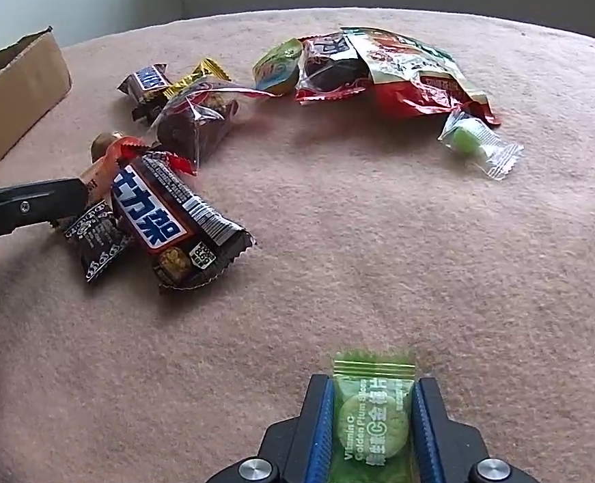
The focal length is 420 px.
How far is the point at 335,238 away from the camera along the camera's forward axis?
0.161 m

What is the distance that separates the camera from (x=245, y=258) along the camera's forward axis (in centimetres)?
16.2

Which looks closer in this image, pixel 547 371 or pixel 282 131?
pixel 547 371

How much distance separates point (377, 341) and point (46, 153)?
10.44 inches

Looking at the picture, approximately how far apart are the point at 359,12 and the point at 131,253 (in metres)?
0.279

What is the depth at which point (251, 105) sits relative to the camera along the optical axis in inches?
9.60

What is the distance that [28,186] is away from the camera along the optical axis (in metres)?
0.158

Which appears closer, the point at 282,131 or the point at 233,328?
the point at 233,328

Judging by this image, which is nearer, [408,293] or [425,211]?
[408,293]

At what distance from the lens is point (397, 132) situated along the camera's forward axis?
0.204m

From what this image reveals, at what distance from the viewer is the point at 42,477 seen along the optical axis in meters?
0.114

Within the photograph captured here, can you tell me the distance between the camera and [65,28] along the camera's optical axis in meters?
0.538

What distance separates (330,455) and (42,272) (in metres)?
0.165

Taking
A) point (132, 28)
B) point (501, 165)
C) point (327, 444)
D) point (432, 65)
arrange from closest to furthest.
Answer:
point (327, 444), point (501, 165), point (432, 65), point (132, 28)

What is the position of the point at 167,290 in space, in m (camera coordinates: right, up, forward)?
(-0.051, -0.018, 0.159)

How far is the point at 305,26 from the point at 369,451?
31.7 centimetres

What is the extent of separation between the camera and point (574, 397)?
103mm

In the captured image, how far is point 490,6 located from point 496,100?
22.82 inches

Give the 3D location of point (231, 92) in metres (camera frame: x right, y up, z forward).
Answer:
(-0.037, 0.078, 0.211)

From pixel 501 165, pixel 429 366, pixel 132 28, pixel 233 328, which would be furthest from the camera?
pixel 132 28

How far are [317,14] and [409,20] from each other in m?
0.081

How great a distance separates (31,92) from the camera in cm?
28.9

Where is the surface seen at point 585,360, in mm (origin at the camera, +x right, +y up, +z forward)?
(93, -38, 110)
